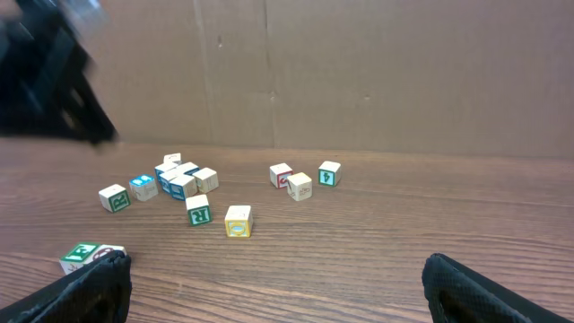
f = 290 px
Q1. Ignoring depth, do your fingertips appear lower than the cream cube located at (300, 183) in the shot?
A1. yes

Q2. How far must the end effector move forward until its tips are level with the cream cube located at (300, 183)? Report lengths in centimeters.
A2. 32.0

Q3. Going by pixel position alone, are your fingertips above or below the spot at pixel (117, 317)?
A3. above

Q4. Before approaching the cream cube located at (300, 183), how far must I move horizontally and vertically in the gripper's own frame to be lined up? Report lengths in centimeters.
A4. right 2.2 / down 14.6

